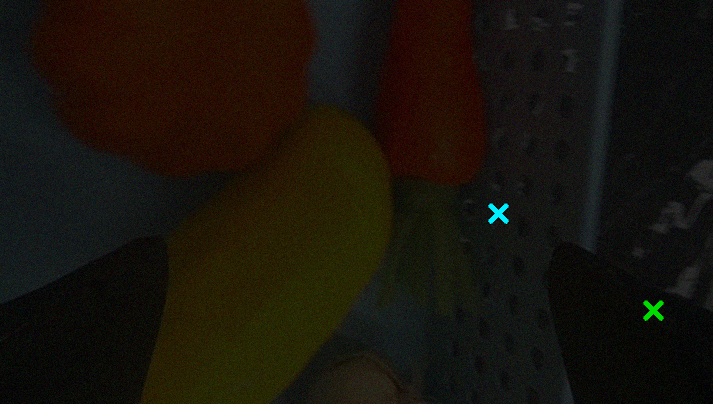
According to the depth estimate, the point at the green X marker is 9.9 cm from the camera.
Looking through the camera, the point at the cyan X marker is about 24.4 cm away.
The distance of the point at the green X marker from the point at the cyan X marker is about 14.5 cm.
